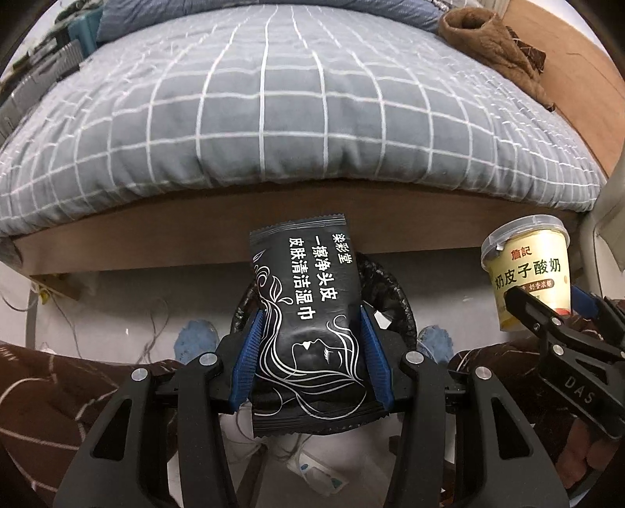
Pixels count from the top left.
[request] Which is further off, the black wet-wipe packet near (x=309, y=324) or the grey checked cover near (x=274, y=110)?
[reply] The grey checked cover is further.
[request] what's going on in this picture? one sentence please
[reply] a black gripper holds a black packet of wipes over a lined bin beside a bed with a grey checked cover, while a second gripper on the right is by a yellow tub.
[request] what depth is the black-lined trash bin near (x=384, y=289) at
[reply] That's 36.6 centimetres.
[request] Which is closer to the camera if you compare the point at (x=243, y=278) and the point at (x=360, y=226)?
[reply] The point at (x=360, y=226) is nearer.
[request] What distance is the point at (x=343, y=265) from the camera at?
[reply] Looks like 12.4 centimetres.
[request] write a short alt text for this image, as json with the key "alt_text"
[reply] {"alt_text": "black gripper holding a black wipes packet above a bin next to a bed, with a yellow tub at the right"}
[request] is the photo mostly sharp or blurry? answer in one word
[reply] sharp
